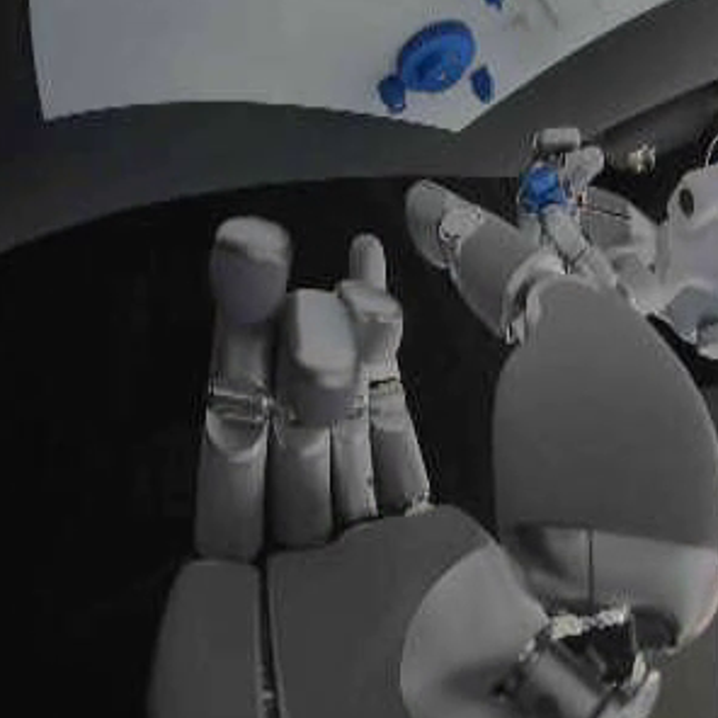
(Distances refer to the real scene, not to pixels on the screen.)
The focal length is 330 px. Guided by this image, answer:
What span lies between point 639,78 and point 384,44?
0.44 metres

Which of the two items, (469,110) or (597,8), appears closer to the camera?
(597,8)

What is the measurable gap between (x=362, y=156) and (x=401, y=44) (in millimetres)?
185

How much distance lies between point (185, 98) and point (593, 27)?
33.0cm

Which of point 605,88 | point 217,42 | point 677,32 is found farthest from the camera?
point 605,88

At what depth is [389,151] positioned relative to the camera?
0.38m

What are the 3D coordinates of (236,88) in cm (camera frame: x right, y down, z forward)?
(-8.6, -13.5, 18.0)

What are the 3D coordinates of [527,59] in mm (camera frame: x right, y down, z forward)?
(148, -226, 227)

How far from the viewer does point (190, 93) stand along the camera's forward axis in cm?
16.7

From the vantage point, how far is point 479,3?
0.509ft

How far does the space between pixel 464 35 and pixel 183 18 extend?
173 millimetres

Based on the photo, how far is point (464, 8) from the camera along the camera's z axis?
0.519 feet

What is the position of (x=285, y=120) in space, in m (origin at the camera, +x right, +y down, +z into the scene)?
(-0.067, -0.152, 0.240)

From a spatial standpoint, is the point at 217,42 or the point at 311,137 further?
the point at 311,137

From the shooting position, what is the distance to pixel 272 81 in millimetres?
186

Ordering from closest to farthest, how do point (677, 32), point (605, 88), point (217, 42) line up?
1. point (217, 42)
2. point (677, 32)
3. point (605, 88)

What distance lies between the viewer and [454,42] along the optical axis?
173mm

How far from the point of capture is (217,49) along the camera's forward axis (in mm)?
143

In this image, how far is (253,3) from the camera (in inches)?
4.86

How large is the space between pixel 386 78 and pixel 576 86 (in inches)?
11.75

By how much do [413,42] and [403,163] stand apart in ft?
0.88

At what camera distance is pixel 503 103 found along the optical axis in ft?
1.07
